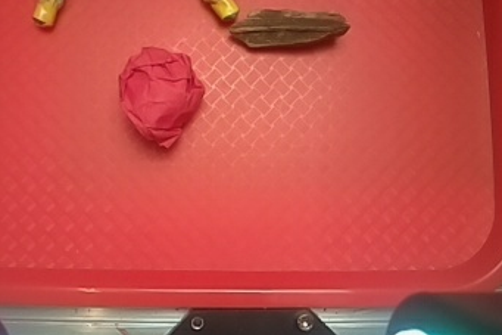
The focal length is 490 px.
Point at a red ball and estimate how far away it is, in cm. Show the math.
Position in the image: (162, 95)
Endpoints: (134, 129), (185, 53)
Size in pixels = √((185 − 134)² + (129 − 53)²) = 92 px
True size ≈ 5.0 cm
Distance = focal length × true size / size in pixels = 490 × 5.0 / 92 = 26.6 cm
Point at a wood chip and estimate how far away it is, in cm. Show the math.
Position in the image: (290, 28)
Endpoints: (228, 29), (348, 29)
Size in pixels = 348 − 228 = 120 px
True size ≈ 7.2 cm
Distance = focal length × true size / size in pixels = 490 × 7.2 / 120 = 29.4 cm
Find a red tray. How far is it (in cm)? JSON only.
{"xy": [402, 211], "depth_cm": 29.0}
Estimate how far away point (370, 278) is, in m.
0.28
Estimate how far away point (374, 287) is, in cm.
28.2
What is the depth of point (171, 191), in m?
0.29
